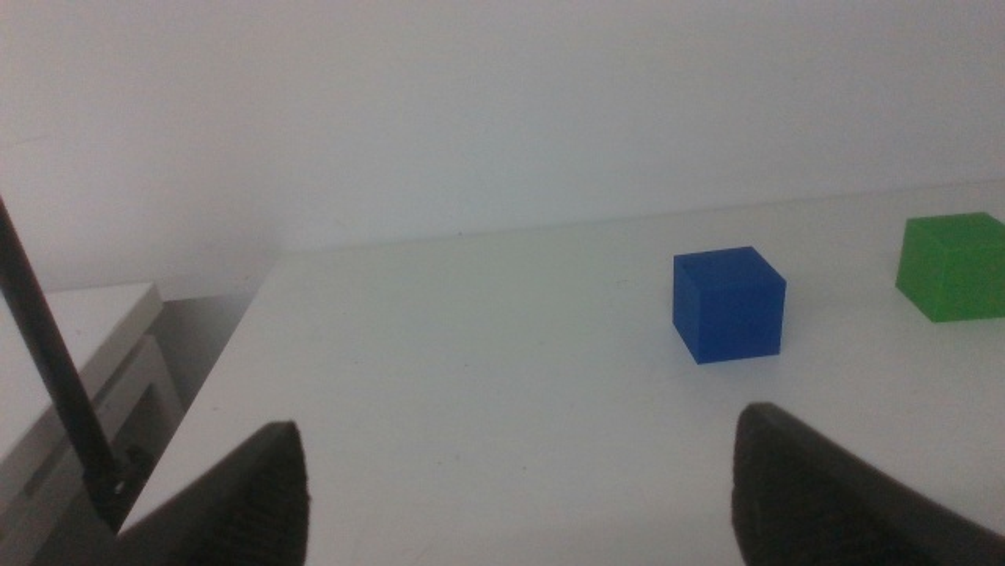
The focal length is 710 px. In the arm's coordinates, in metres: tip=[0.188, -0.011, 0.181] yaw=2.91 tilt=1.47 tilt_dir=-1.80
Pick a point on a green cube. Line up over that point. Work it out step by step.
Green cube: pixel (953, 266)
Spot straight below the gripper: below the image
Error right in the image ≈ 0.264 m
Error up in the image ≈ 0.304 m
Image right, in the arm's axes = (cos(yaw), sin(yaw)) = (cos(2.91), sin(2.91)) = (-0.973, 0.230)
Image up, in the arm's axes = (-sin(yaw), cos(yaw)) = (-0.230, -0.973)
Move = error right × image right + error up × image up = 0.264 × (-0.973, 0.230) + 0.304 × (-0.230, -0.973) = (-0.327, -0.235) m
New position = tip + move = (0.188, -0.011) + (-0.327, -0.235) = (-0.139, -0.246) m
Length of the move = √((-0.327)² + (-0.235)²) = 0.403 m
Already lined up (within 0.02 m)? 0.403 ≥ 0.02, so no
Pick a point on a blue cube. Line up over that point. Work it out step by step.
Blue cube: pixel (730, 304)
Spot straight below the gripper: below the image
Error right in the image ≈ 0.121 m
Error up in the image ≈ 0.278 m
Image right, in the arm's axes = (cos(yaw), sin(yaw)) = (cos(2.91), sin(2.91)) = (-0.973, 0.230)
Image up, in the arm's axes = (-sin(yaw), cos(yaw)) = (-0.230, -0.973)
Move = error right × image right + error up × image up = 0.121 × (-0.973, 0.230) + 0.278 × (-0.230, -0.973) = (-0.182, -0.243) m
New position = tip + move = (0.188, -0.011) + (-0.182, -0.243) = (0.006, -0.254) m
Length of the move = √((-0.182)² + (-0.243)²) = 0.304 m
Already lined up (within 0.02 m)? 0.304 ≥ 0.02, so no
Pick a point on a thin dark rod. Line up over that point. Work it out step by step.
Thin dark rod: pixel (55, 370)
Spot straight below the gripper: below the image
Error right in the image ≈ -0.286 m
Error up in the image ≈ 0.271 m
Image right, in the arm's axes = (cos(yaw), sin(yaw)) = (cos(2.91), sin(2.91)) = (-0.973, 0.230)
Image up, in the arm's axes = (-sin(yaw), cos(yaw)) = (-0.230, -0.973)
Move = error right × image right + error up × image up = -0.286 × (-0.973, 0.230) + 0.271 × (-0.230, -0.973) = (0.216, -0.329) m
New position = tip + move = (0.188, -0.011) + (0.216, -0.329) = (0.404, -0.340) m
Length of the move = √(0.216² + (-0.329)²) = 0.394 m
Already lined up (within 0.02 m)? 0.394 ≥ 0.02, so no
